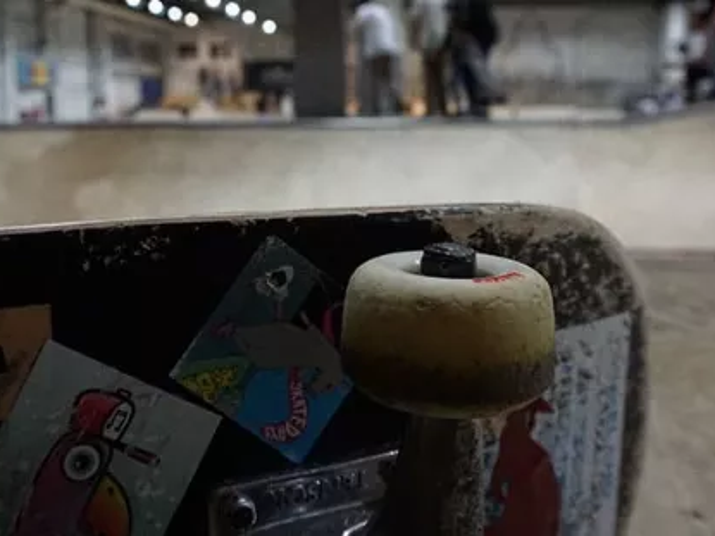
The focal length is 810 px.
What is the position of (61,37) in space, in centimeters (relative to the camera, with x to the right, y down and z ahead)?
(-633, -494, 1700)

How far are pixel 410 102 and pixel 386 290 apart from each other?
525 inches

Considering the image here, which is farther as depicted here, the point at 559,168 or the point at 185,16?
the point at 185,16

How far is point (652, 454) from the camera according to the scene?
1.88 meters

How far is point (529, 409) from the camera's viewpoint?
1.07 metres

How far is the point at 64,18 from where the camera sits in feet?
55.8

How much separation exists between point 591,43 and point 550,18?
4.38 feet

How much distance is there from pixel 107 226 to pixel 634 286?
0.73 metres

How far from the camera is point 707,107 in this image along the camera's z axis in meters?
4.99

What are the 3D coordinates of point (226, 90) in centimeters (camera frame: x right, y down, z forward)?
(-286, -387, 1757)

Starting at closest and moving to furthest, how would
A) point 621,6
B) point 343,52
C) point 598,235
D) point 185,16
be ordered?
point 598,235 < point 343,52 < point 185,16 < point 621,6

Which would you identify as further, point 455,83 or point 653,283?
point 455,83

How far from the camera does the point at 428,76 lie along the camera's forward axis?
8419 millimetres

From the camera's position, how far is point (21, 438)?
2.68ft

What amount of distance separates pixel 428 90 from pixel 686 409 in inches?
278

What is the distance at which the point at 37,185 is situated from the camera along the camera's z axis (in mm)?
4482

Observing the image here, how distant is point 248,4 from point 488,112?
305 cm

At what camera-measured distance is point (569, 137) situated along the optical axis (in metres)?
4.95

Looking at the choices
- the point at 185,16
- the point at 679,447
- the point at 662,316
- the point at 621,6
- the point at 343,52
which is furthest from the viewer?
the point at 621,6

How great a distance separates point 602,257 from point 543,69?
22815mm

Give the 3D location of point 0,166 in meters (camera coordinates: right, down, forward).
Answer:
(-2.13, -0.61, 4.73)

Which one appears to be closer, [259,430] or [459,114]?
[259,430]

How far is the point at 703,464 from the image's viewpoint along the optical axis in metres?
1.83
